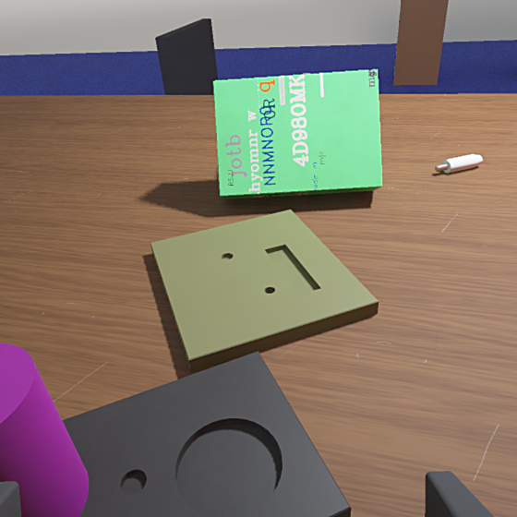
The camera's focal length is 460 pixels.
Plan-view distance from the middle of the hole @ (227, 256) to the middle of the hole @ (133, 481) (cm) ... 16.1
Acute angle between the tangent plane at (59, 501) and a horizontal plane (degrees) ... 90
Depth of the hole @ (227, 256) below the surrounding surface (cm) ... 0.3
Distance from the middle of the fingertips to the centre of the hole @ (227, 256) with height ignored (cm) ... 20.3
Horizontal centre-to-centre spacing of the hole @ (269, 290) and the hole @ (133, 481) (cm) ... 13.1
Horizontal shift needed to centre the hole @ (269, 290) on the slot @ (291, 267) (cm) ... 2.6
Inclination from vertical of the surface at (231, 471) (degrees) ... 90
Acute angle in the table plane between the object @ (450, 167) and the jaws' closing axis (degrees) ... 17
